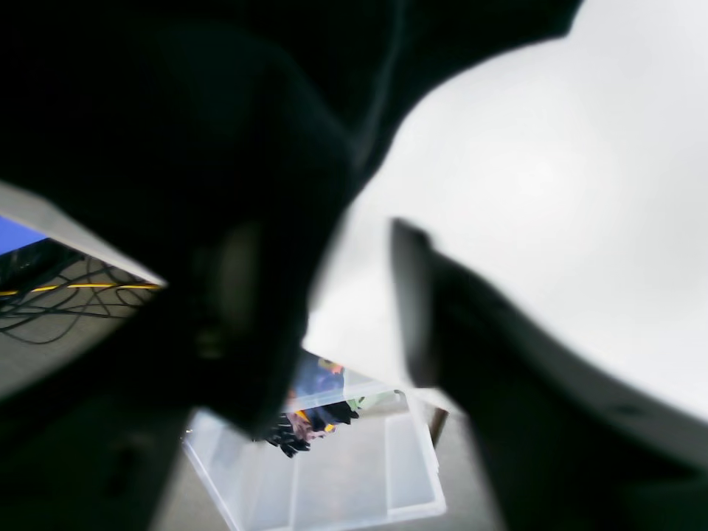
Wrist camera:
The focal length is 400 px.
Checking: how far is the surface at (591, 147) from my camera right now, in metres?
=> ~0.146 m.
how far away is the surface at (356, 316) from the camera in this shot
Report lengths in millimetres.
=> ~170 mm.
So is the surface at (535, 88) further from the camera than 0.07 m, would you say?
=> Yes.
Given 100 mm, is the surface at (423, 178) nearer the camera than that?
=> No.
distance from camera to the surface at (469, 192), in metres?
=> ~0.151 m.
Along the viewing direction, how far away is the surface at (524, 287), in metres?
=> ~0.167 m.
